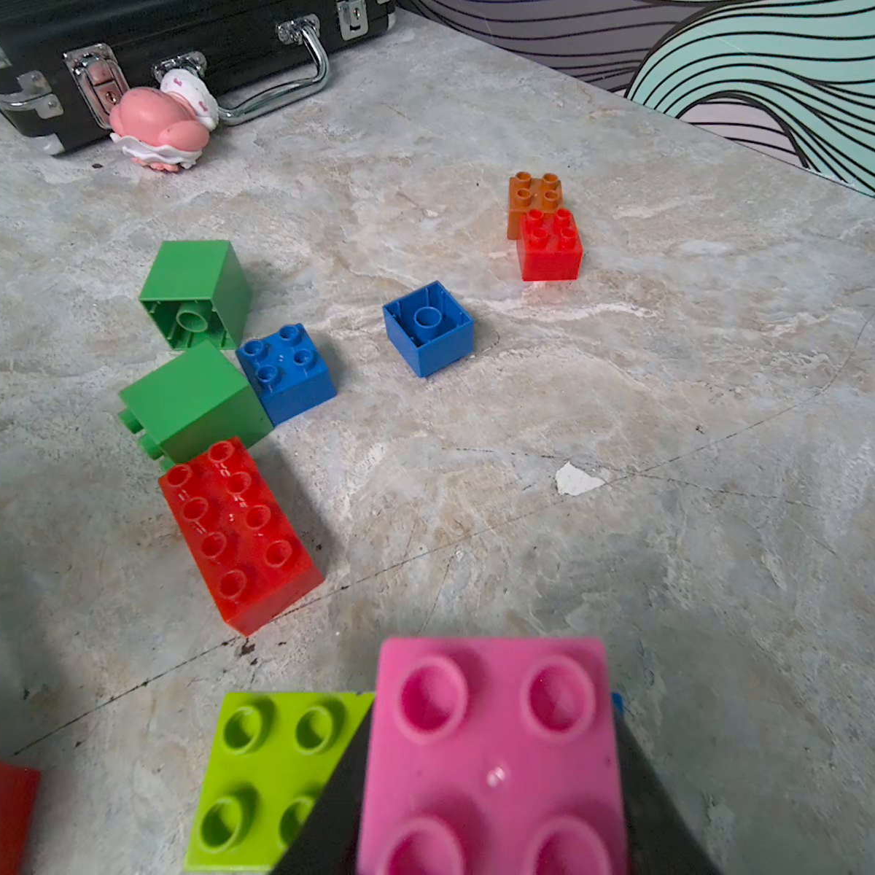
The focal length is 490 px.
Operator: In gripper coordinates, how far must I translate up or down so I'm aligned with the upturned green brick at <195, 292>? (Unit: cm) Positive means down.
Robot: -4.0
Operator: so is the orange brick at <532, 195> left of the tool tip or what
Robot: Nope
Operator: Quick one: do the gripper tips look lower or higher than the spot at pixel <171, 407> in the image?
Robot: Lower
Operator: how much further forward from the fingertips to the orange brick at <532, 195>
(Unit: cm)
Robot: 26.5
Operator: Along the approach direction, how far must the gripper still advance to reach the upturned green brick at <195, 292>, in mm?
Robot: 168
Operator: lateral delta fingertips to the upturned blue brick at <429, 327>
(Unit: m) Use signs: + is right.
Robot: -0.027
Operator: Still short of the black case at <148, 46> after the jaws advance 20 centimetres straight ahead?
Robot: Yep
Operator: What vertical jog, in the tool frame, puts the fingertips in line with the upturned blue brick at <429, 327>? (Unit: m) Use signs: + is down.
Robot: -0.025
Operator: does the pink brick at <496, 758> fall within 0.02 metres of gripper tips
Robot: Nope
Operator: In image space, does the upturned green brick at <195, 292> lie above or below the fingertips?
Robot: Above
